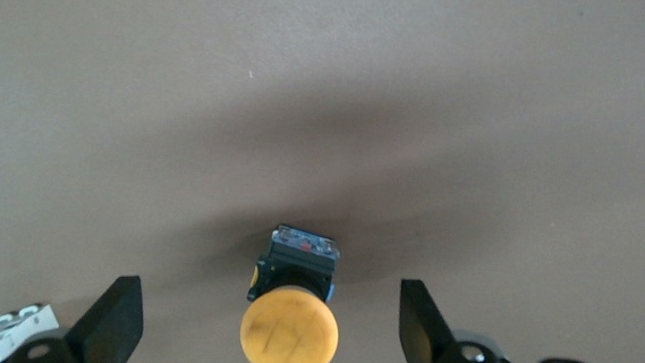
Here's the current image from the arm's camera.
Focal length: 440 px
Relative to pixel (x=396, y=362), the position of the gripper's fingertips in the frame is higher.
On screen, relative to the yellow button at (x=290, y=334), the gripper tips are higher.
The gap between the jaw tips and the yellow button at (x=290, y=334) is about 2.0 centimeters.
